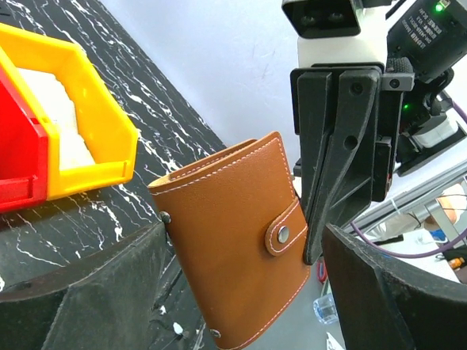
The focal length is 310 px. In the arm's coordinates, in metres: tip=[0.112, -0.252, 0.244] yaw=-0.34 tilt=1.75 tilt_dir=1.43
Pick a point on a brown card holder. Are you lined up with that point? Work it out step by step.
Brown card holder: at (236, 227)
Going straight down, the gripper lands at: (235, 236)
Error right in the image ~ -0.001 m
Error up in the image ~ 0.004 m
Image right, in the arm's axes = (cos(yaw), sin(yaw)) = (cos(-0.34), sin(-0.34)) = (0.943, -0.333)
Image up, in the arm's axes = (-sin(yaw), cos(yaw)) = (0.333, 0.943)
Move = error right * image right + error up * image up = -0.001 * (0.943, -0.333) + 0.004 * (0.333, 0.943) = (0.000, 0.004) m
New position = tip + move = (0.112, -0.252) + (0.000, 0.004) = (0.112, -0.248) m
Distance to move = sqrt(0.000**2 + 0.004**2) = 0.004 m
Lined up (within 0.02 m)? 0.004 < 0.02, so yes
